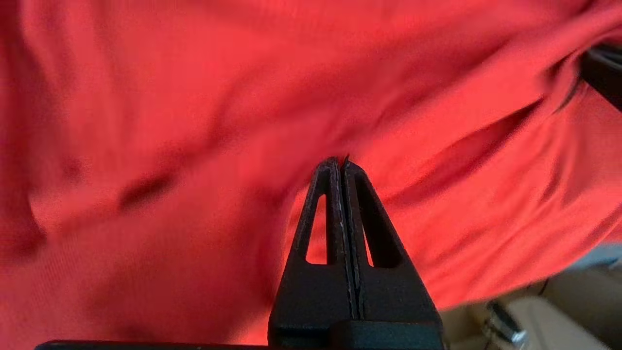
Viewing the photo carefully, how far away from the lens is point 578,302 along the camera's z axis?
1.11 meters

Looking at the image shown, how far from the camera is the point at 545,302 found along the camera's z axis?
116.6cm

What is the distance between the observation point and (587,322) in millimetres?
1084
